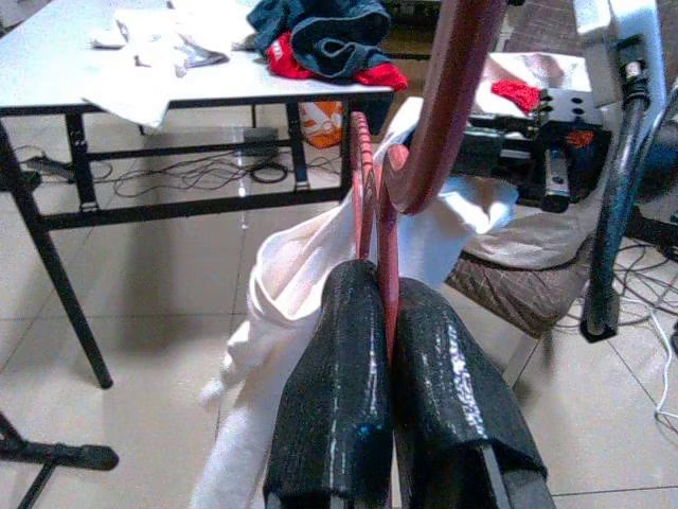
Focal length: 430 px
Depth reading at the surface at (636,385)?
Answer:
1169 millimetres.
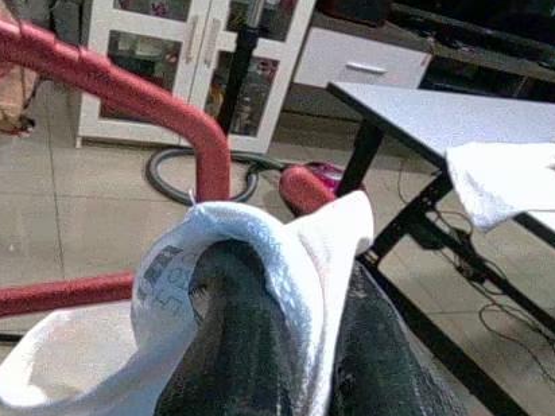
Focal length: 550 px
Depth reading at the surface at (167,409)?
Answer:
60 millimetres.
